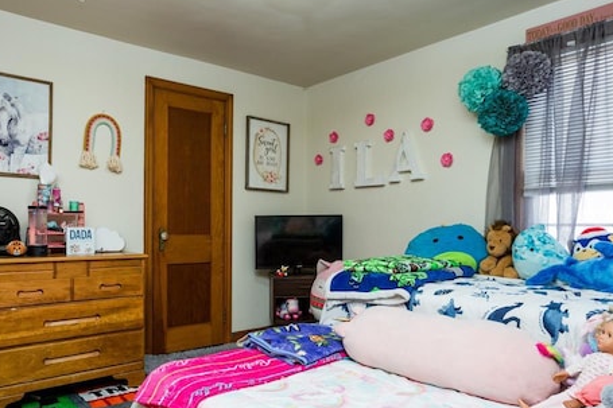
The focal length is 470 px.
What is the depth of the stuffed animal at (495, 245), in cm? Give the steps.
Edge pixels: (498, 220), (498, 277)
Physical size ~ 34.8 cm
Size in the image = 277 - 220 = 57 px
Depth = focal length * physical size / size in the image = 470 * 34.8 / 57 = 286.9 cm
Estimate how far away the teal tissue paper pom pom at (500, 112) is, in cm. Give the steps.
Edge pixels: (476, 112), (529, 112)
Physical size ~ 31.6 cm
Size in the image = 529 - 476 = 53 px
Depth = focal length * physical size / size in the image = 470 * 31.6 / 53 = 280.2 cm
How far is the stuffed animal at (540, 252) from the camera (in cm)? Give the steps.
Edge pixels: (515, 269), (565, 246)
Physical size ~ 29.8 cm
Size in the image = sqrt((565 - 515)**2 + (269 - 246)**2) = 55 px
Depth = focal length * physical size / size in the image = 470 * 29.8 / 55 = 254.7 cm
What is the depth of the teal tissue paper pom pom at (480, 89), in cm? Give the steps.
Edge pixels: (498, 68), (462, 104)
Physical size ~ 31.2 cm
Size in the image = sqrt((498 - 462)**2 + (104 - 68)**2) = 51 px
Depth = focal length * physical size / size in the image = 470 * 31.2 / 51 = 287.5 cm
